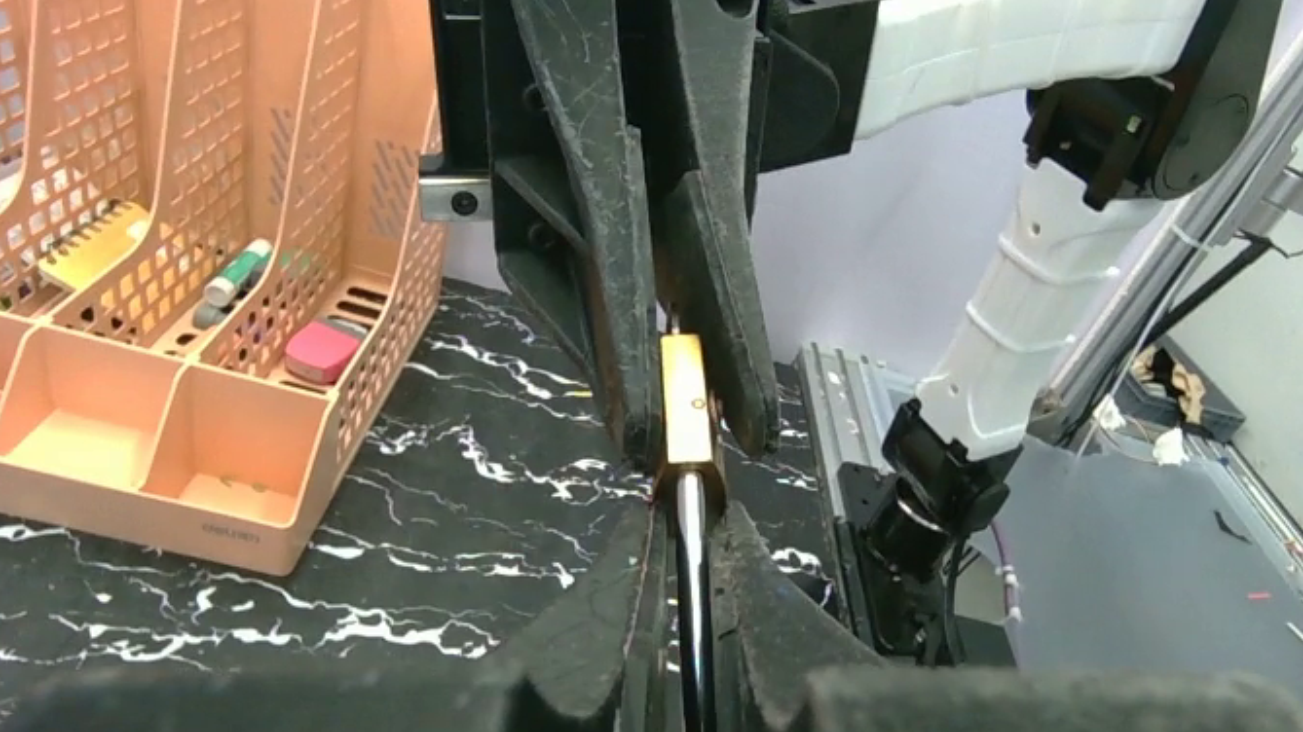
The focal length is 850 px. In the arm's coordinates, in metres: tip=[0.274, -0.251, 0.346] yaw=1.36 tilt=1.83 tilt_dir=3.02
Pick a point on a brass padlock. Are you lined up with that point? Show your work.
Brass padlock: at (684, 402)
Going straight down, the gripper lands at: (686, 509)
Offset right in the image ≈ -0.007 m
Offset up in the image ≈ -0.001 m
Image right, in the arm's axes = (cos(yaw), sin(yaw)) = (cos(1.36), sin(1.36)) = (0.209, 0.978)
Image up, in the arm's axes = (-sin(yaw), cos(yaw)) = (-0.978, 0.209)
Move = offset right × image right + offset up × image up = -0.007 × (0.209, 0.978) + (-0.001) × (-0.978, 0.209) = (0.000, -0.007) m
Target = tip + move = (0.274, -0.251) + (0.000, -0.007) = (0.274, -0.258) m
Distance to move = √(0.000² + (-0.007)²) = 0.007 m
Lined up (within 0.02 m)? 0.007 < 0.02, so yes
